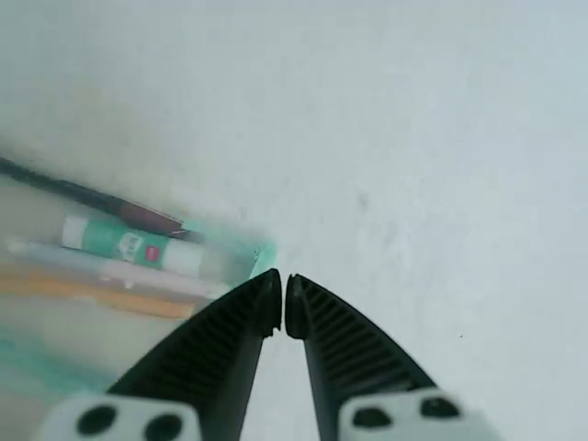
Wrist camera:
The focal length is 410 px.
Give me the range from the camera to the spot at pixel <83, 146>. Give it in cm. 26.0 centimeters
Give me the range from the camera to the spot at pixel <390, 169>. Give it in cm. 27.8 centimeters
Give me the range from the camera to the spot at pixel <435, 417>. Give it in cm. 7.5 centimeters
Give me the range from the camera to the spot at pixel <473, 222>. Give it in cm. 28.2 centimeters
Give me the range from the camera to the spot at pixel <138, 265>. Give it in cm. 25.8 centimeters
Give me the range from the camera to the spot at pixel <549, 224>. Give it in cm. 28.8 centimeters
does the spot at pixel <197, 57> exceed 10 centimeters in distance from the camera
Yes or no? yes
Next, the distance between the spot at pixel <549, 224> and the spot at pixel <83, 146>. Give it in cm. 31.3 centimeters
